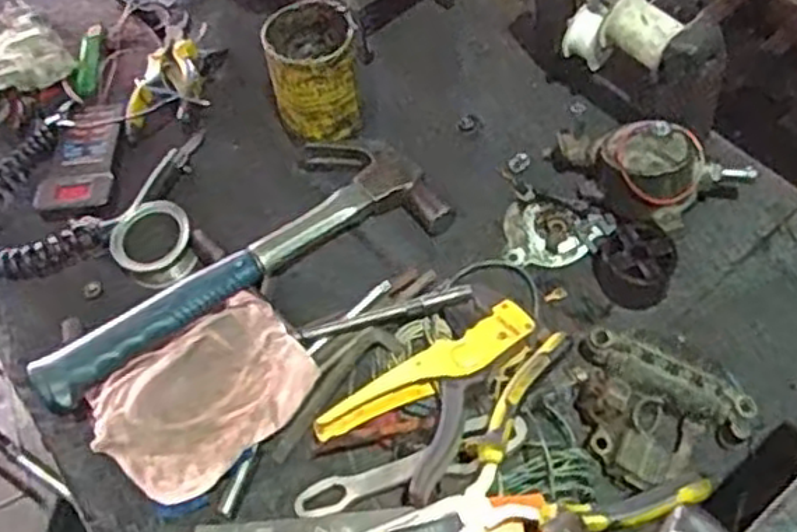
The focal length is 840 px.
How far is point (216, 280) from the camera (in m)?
0.63
